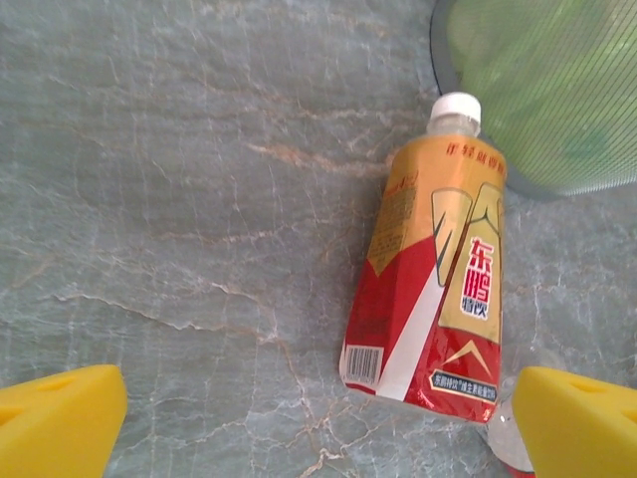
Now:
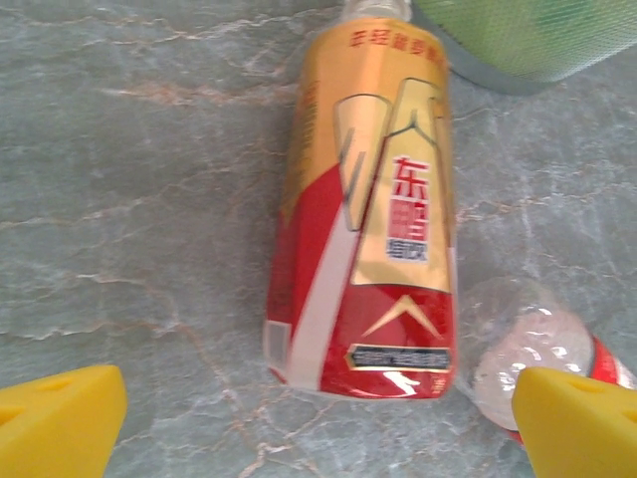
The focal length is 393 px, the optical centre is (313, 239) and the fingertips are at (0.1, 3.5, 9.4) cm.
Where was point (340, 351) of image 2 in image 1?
[425, 373]
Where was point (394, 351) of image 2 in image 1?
[461, 380]
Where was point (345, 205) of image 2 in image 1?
[437, 266]
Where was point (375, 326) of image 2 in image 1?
[450, 359]
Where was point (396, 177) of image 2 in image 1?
[472, 253]
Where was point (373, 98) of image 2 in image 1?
[461, 193]
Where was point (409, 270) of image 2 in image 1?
[475, 322]
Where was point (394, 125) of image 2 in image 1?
[473, 215]
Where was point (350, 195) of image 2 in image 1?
[441, 260]
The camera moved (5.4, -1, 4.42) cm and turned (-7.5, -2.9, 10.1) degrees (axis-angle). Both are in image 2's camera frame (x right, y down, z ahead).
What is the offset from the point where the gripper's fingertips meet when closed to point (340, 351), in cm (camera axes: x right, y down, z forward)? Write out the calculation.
Same point in image 1: (425, 373)
Lens distortion: small
Without the rotation = (425, 373) rotated by (7.5, 2.9, -10.1) degrees = (460, 297)
Parallax in x = 460 − 340 = 120 px
Pixels from centre = 460 − 313 = 147 px
Depth = (focal length × move right − pixels from centre × move ahead) / parallax = (393 × 5.4 − 147 × 4.42) / 120 = (2122.2 − 649.74) / 120 = 1472.46 / 120 = 12.3 cm
Right of the camera = (x − centre x) × depth / focal length = (340 − 313) × 12.3 / 393 = 0.8 cm
Down from the camera = (y − centre y) × depth / focal length = (351 − 239) × 12.3 / 393 = 3.5 cm
From the fingertips = (right, down, depth) − fingertips = (0.8, 3.5, 12.3) − (0.1, 3.5, 9.4) = (0.7, 0.0, 2.9) cm
Would the fingertips close on that exact spot? no
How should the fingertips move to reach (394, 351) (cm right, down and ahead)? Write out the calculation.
Same point in image 1: (461, 380)
Lens distortion: small
Without the rotation = (461, 380) rotated by (7.5, 2.9, -10.1) degrees = (497, 298)
Parallax in x = 497 − 394 = 103 px
Pixels from centre = 497 − 313 = 184 px
Depth = (focal length × move right − pixels from centre × move ahead) / parallax = (393 × 5.4 − 184 × 4.42) / 103 = (2122.2 − 813.28) / 103 = 1308.92 / 103 = 12.7 cm
Right of the camera = (x − centre x) × depth / focal length = (394 − 313) × 12.7 / 393 = 2.6 cm
Down from the camera = (y − centre y) × depth / focal length = (351 − 239) × 12.7 / 393 = 3.6 cm
From the fingertips = (right, down, depth) − fingertips = (2.6, 3.6, 12.7) − (0.1, 3.5, 9.4) = (2.5, 0.1, 3.3) cm
Would the fingertips close on that exact spot? no
